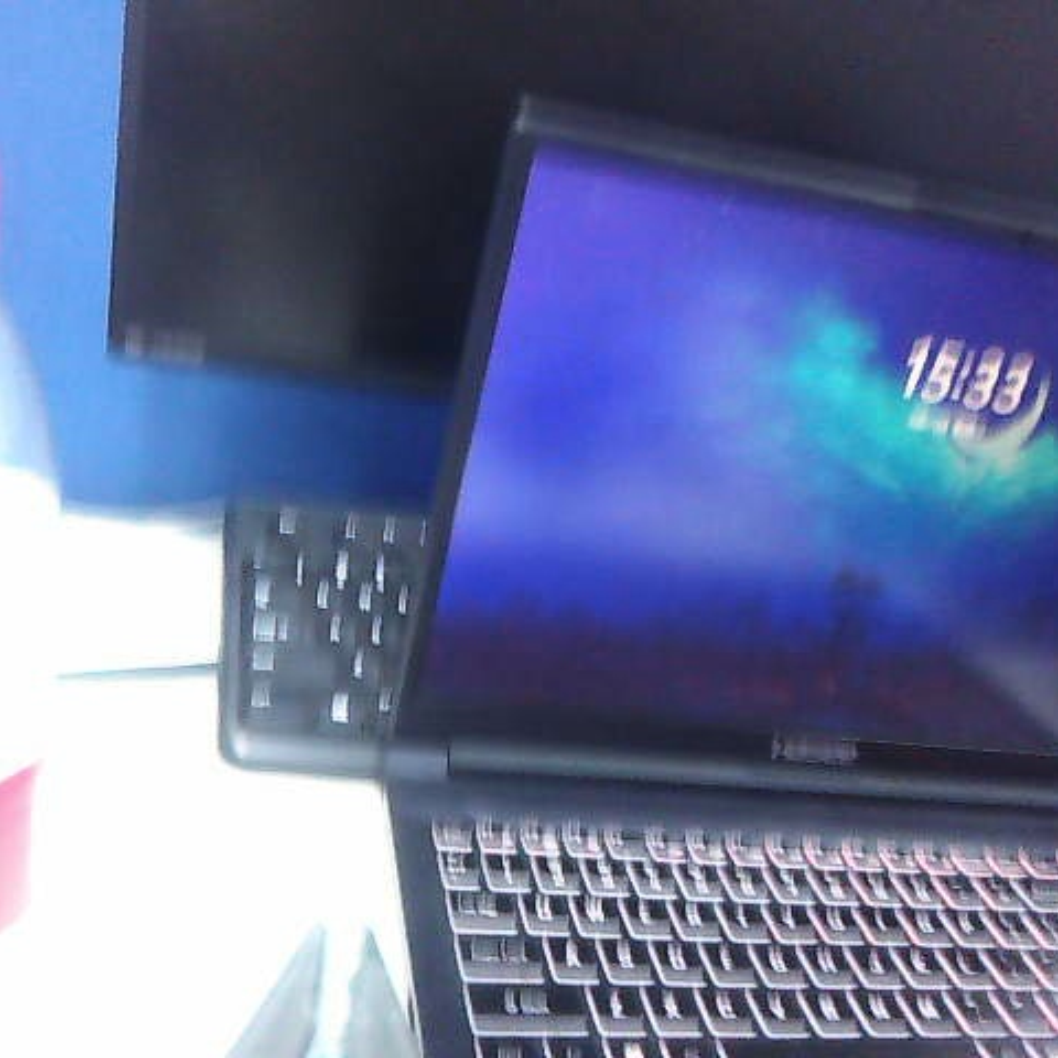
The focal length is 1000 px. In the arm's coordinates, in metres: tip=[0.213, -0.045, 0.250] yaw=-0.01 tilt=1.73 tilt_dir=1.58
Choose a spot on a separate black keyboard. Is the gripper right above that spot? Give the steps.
Separate black keyboard: pixel (322, 583)
Spot straight below the gripper: below the image
Gap right in the image: about -0.028 m
Gap up in the image: about 0.349 m
Image right, in the arm's axes = (cos(yaw), sin(yaw)) = (cos(-0.01), sin(-0.01)) = (1.000, -0.010)
Image up, in the arm's axes = (-sin(yaw), cos(yaw)) = (0.010, 1.000)
Move = gap right * image right + gap up * image up = -0.028 * (1.000, -0.010) + 0.349 * (0.010, 1.000) = (-0.025, 0.349) m
New position = tip + move = (0.213, -0.045) + (-0.025, 0.349) = (0.188, 0.304) m
Distance to move = sqrt((-0.025)^2 + 0.349^2) = 0.350 m
Lined up (within 0.02 m)? 0.350 >= 0.02, so no
